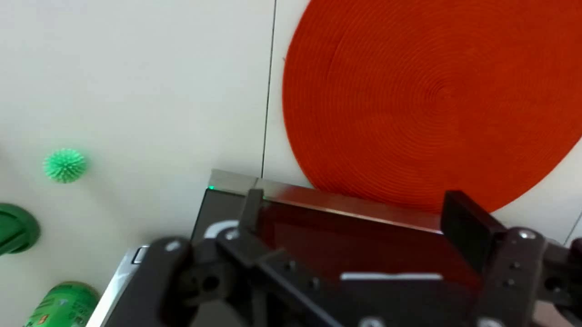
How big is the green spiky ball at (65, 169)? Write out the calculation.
Real size ≈ 3.9 cm
Edge pixels: (65, 148), (65, 182)
Size in the image = 182 − 148 = 34 px
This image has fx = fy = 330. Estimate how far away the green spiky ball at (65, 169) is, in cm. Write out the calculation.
Distance from the camera = focal length × real size / size in the image = 330 × 3.9 / 34 = 37.9 cm
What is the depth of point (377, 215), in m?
0.38
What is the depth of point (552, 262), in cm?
11.0
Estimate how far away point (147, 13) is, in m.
0.33
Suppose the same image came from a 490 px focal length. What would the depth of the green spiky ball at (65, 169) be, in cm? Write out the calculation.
Distance from the camera = focal length × real size / size in the image = 490 × 3.9 / 34 = 56.2 cm
